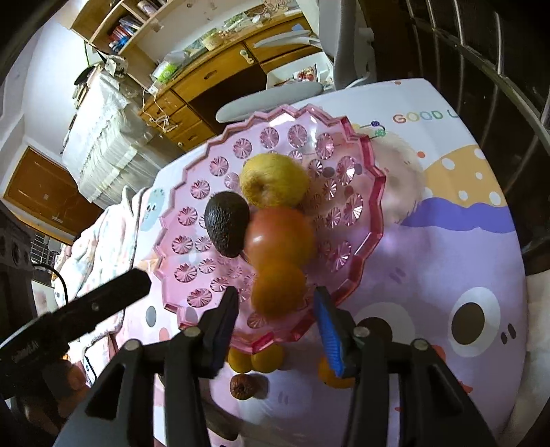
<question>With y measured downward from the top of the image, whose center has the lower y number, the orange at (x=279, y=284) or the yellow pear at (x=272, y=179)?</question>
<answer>The yellow pear.</answer>
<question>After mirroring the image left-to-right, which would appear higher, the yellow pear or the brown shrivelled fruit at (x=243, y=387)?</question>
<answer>The yellow pear.</answer>
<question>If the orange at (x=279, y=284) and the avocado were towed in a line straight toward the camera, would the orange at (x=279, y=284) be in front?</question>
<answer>Yes.</answer>
